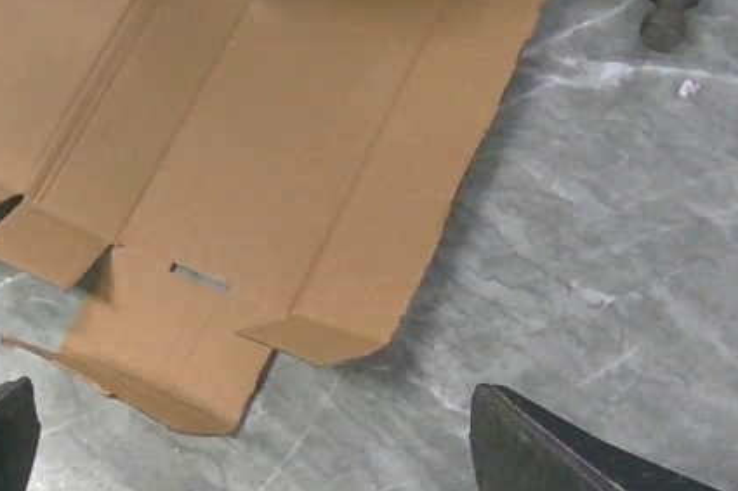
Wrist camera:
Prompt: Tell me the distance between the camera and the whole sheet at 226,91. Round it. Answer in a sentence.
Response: The camera is 36 centimeters from the whole sheet at 226,91.

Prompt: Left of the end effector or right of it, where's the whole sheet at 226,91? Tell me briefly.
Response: Left, I think.

